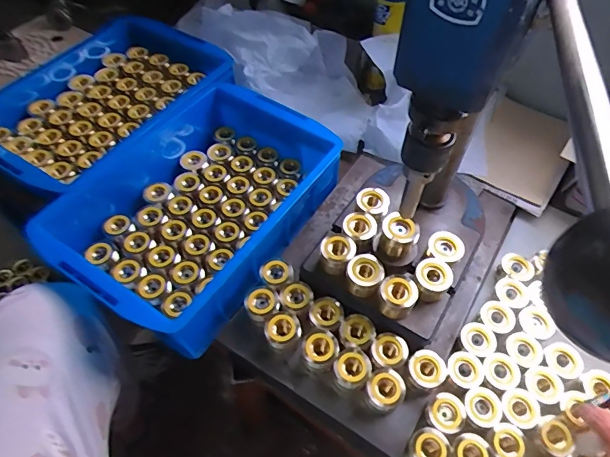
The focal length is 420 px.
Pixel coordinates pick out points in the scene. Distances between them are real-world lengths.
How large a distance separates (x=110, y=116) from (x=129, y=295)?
0.316 m

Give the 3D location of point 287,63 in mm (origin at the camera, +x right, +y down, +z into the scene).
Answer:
(-29, -288, 733)

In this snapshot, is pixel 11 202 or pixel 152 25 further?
pixel 11 202

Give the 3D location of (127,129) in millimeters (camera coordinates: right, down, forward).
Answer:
(-258, -145, 631)

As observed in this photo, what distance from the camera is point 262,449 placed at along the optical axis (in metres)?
0.790

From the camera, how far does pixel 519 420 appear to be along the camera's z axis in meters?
0.443

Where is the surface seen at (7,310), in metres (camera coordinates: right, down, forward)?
(-0.301, 0.084, 0.446)

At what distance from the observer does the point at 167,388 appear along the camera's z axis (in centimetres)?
79.6

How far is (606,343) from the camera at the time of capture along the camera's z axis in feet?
0.300

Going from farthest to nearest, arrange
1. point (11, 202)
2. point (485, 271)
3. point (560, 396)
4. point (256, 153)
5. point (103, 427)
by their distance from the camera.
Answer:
point (11, 202) → point (256, 153) → point (485, 271) → point (103, 427) → point (560, 396)

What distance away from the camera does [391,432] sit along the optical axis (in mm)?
452

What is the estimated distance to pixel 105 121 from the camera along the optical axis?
63.9 cm

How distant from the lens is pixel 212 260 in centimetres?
55.0

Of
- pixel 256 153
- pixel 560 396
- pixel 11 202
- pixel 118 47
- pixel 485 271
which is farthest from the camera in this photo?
pixel 11 202

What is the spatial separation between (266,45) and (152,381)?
2.116ft

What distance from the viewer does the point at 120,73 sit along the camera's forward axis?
2.328 feet

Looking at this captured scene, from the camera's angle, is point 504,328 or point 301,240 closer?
point 504,328

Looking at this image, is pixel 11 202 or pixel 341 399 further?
pixel 11 202

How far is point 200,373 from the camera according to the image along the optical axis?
2.690ft

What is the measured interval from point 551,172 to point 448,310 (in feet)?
1.003

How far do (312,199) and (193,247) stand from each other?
0.182 m

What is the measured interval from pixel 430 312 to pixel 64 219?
471mm

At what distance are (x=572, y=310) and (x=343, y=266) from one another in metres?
0.397
